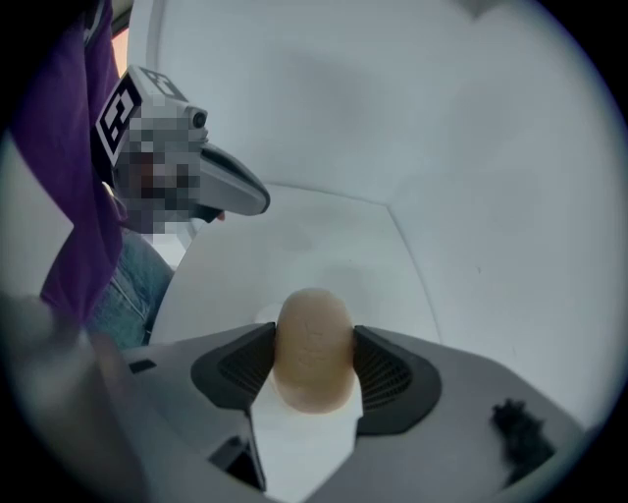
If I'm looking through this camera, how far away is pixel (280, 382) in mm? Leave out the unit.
81

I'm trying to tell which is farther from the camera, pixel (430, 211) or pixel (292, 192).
pixel (292, 192)

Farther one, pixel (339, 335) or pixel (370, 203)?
pixel (370, 203)

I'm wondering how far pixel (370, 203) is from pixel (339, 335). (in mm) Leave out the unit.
570

